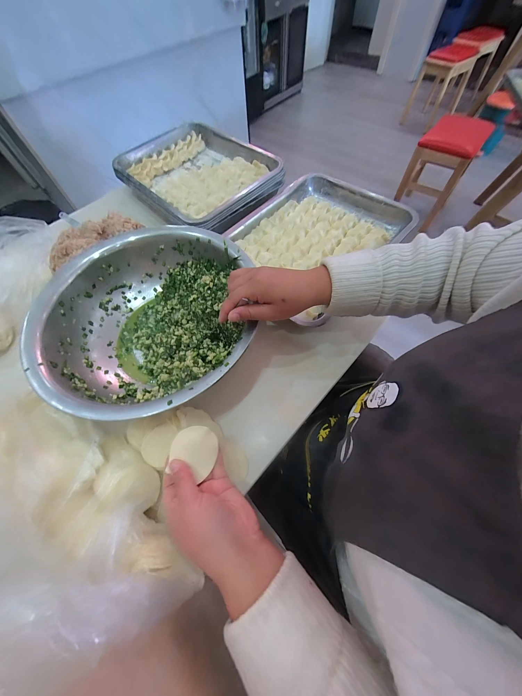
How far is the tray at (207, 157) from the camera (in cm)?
59.9
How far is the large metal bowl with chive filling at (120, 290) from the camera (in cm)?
39.5
